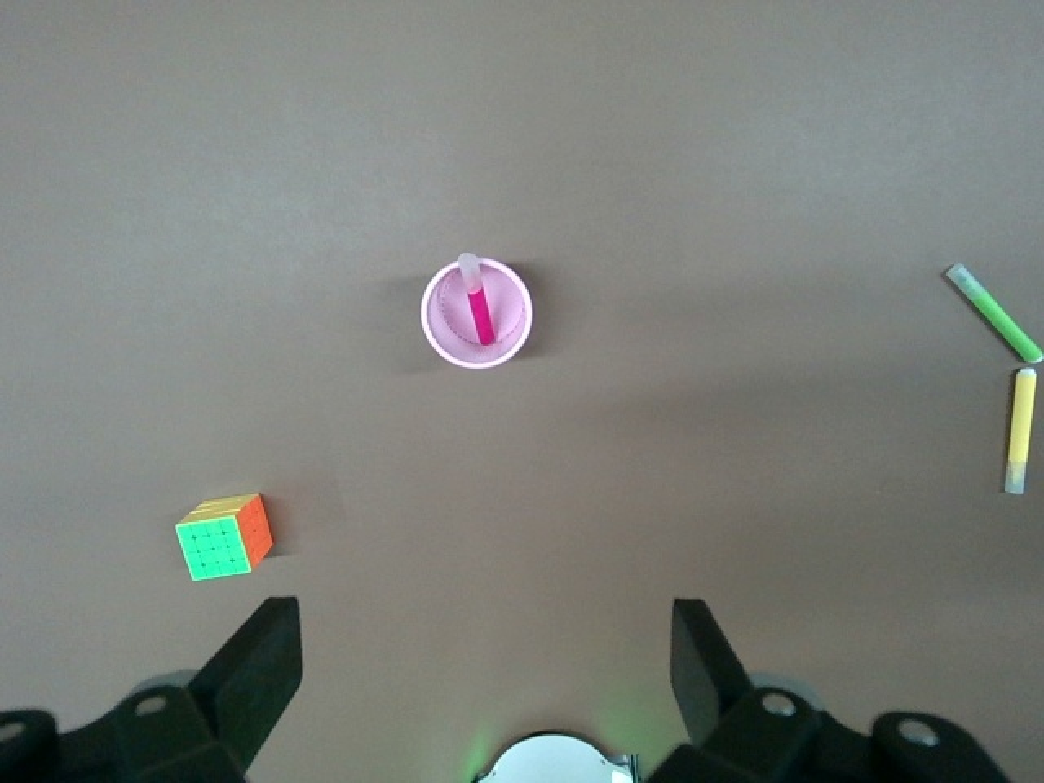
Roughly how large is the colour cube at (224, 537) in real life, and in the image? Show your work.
Actual size ≈ 7.4 cm
Edges: (218, 500), (230, 574)
Apparent size = √((230 − 218)² + (574 − 500)²) = 75 px
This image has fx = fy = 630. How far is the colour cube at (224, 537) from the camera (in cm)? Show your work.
Distance from the camera = focal length × actual size / apparent size = 630 × 7.4 / 75 = 62.2 cm
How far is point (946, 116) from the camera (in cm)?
57.2
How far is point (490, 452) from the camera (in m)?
0.641
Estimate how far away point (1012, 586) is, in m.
0.686
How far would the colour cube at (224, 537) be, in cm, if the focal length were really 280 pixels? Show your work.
Distance from the camera = focal length × actual size / apparent size = 280 × 7.4 / 75 = 27.6 cm
